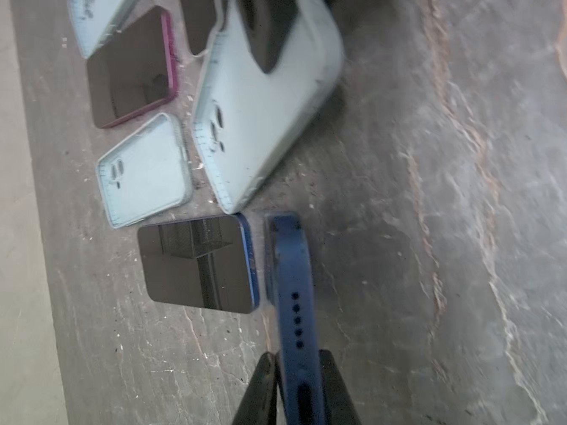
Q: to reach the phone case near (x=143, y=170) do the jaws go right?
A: no
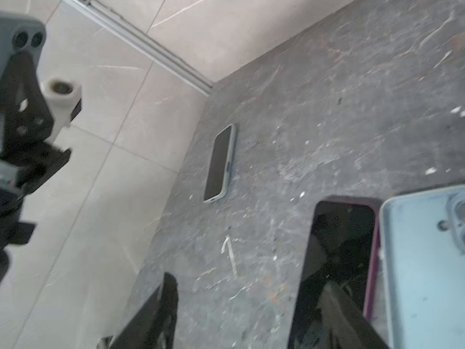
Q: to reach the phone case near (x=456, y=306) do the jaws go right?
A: yes
